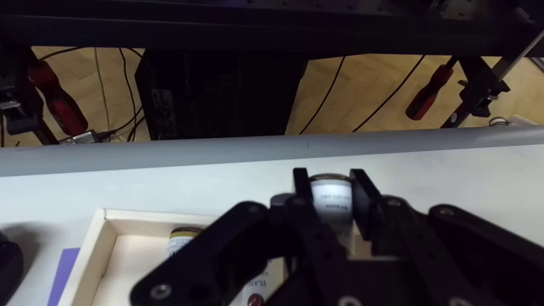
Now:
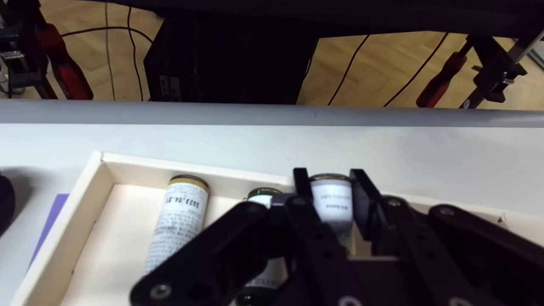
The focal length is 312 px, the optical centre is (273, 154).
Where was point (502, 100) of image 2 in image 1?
[487, 115]
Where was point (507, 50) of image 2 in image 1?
[491, 66]
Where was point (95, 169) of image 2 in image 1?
[100, 227]
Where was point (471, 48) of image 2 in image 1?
[457, 62]
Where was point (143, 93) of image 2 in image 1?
[135, 100]
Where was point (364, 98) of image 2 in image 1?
[356, 95]
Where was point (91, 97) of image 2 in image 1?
[85, 125]
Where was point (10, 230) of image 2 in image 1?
[20, 289]
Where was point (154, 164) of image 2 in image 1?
[156, 218]
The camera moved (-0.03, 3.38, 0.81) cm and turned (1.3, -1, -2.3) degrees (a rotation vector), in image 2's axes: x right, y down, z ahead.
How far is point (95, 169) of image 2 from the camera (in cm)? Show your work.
In image 1: (100, 227)
Lens distortion: small
Without the rotation = (100, 227) rotated by (-1.3, 1, 2.3) degrees = (103, 227)
Shift in y = 227 - 169 = 58 px
Pixels from centre = 227 - 154 = 73 px
Depth = (focal length · move down - pixels from centre · move ahead) / shift = (312 · 3.38 - 73 · 0.81) / 58 = (1054.56 - 59.13) / 58 = 995.43 / 58 = 17.2 cm
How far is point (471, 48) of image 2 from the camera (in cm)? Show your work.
In image 1: (457, 62)
Lens distortion: small
Without the rotation = (457, 62) rotated by (-1.3, 1, 2.3) degrees = (467, 76)
Shift in y = 76 - 48 = 28 px
Pixels from centre = 76 - 154 = -78 px
Depth = (focal length · move down - pixels from centre · move ahead) / shift = (312 · 3.38 - (-78) · 0.81) / 28 = (1054.56 - (-63.18)) / 28 = 1117.74 / 28 = 39.9 cm
